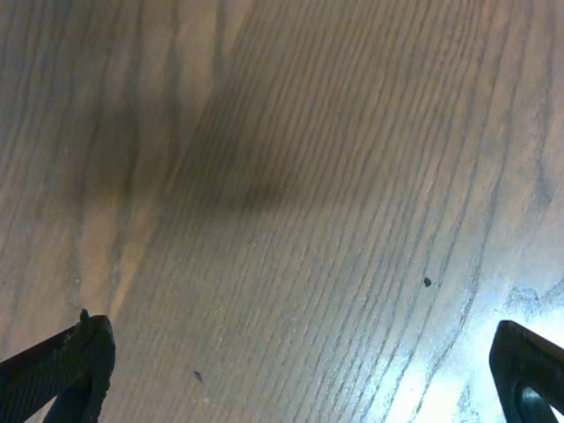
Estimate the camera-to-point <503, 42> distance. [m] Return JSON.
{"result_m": 0.183}
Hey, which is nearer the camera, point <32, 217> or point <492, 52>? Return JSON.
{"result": "point <492, 52>"}
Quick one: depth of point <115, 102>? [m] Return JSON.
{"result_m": 0.205}
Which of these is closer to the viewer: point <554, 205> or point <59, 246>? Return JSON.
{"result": "point <554, 205>"}
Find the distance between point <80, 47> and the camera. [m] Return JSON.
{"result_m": 0.206}
